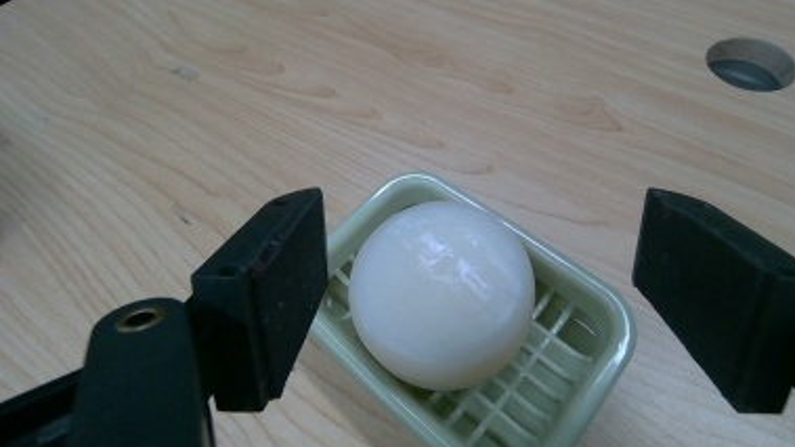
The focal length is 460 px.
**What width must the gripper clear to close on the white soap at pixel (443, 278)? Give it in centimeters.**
About 6.5 cm.

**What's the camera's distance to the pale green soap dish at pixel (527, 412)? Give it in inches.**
About 6.3 in from the camera.

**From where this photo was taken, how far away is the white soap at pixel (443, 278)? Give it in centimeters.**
Looks like 15.2 cm.

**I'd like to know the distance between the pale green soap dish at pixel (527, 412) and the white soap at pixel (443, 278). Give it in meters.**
approx 0.059 m

